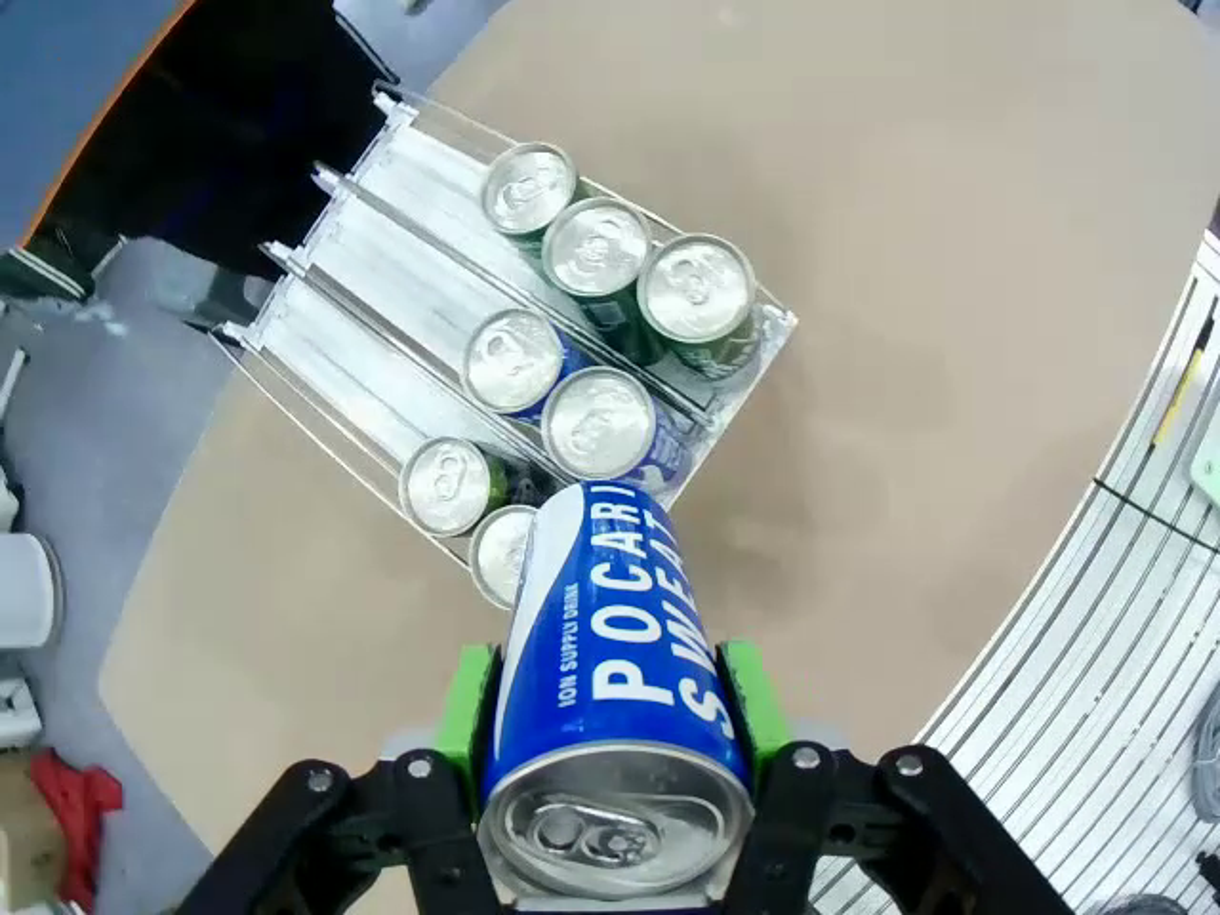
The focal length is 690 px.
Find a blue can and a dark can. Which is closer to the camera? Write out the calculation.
Blue can: pixel (616, 799), depth ≈ 10.8 cm
Dark can: pixel (696, 284), depth ≈ 30.1 cm
Compare the depths: 10.8 < 30.1
Answer: blue can
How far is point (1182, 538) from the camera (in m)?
0.459
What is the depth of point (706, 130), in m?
0.454
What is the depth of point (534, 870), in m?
0.110
